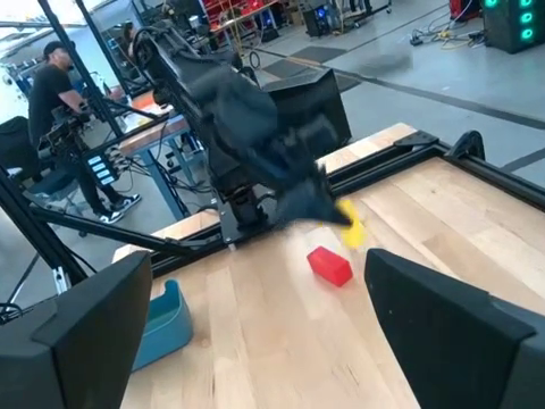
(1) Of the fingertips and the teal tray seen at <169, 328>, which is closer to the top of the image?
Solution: The fingertips are nearer the top of the image than the teal tray seen at <169, 328>.
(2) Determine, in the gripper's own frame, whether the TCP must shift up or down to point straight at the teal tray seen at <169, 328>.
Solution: In the gripper frame, the vertical direction toward the teal tray seen at <169, 328> is down.
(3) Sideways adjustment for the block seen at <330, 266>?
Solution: For the block seen at <330, 266>: 131 mm to the right.
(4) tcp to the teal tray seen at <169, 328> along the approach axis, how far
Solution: I'd say 323 mm.
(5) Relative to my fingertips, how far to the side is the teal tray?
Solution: Should be 94 mm to the left.
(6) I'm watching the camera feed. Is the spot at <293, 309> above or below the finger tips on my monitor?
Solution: In the image, the spot at <293, 309> is below the finger tips.
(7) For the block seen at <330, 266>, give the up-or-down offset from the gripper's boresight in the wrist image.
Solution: Go 208 mm down.
